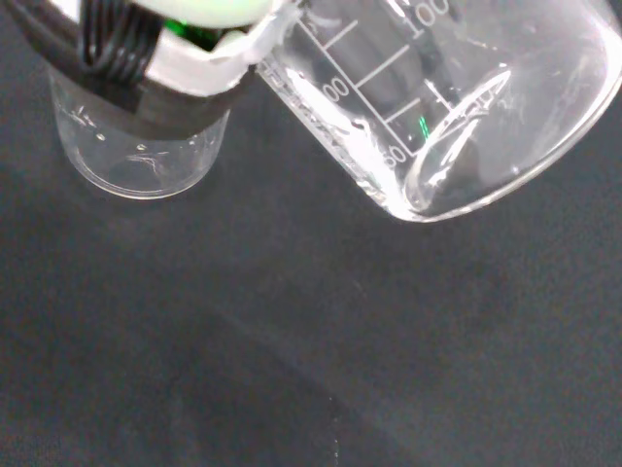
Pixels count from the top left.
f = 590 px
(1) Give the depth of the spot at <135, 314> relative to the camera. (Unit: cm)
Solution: 23
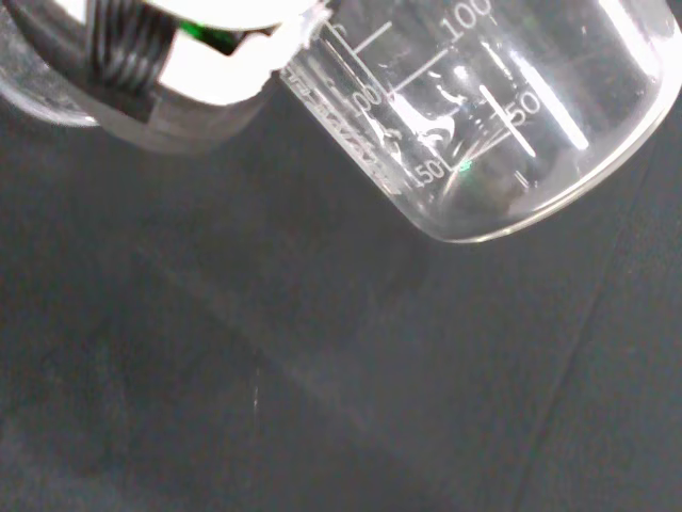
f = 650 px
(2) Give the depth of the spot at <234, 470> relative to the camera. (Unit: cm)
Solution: 26
